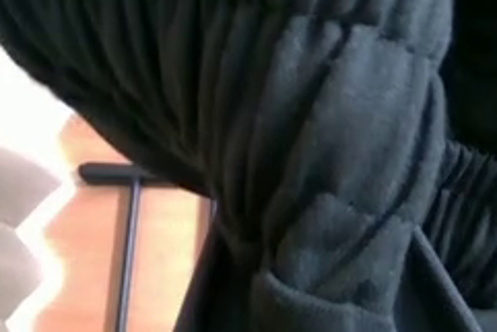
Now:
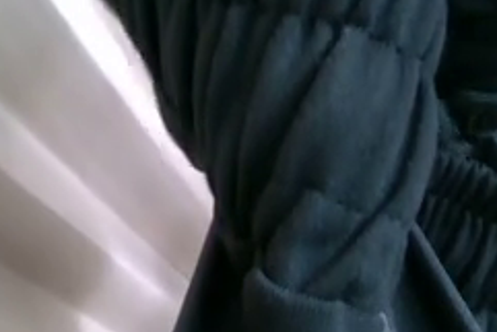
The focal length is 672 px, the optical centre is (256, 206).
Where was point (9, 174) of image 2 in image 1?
out of view
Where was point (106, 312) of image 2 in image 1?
out of view
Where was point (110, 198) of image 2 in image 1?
out of view
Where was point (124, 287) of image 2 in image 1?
out of view
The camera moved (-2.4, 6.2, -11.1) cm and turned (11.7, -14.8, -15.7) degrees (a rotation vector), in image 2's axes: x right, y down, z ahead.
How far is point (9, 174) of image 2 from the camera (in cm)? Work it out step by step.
Same point in image 1: out of view, so can't triangulate
Depth by eye: about 86.9 cm
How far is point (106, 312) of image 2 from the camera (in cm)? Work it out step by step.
Same point in image 1: out of view, so can't triangulate
Depth by eye: about 117.2 cm
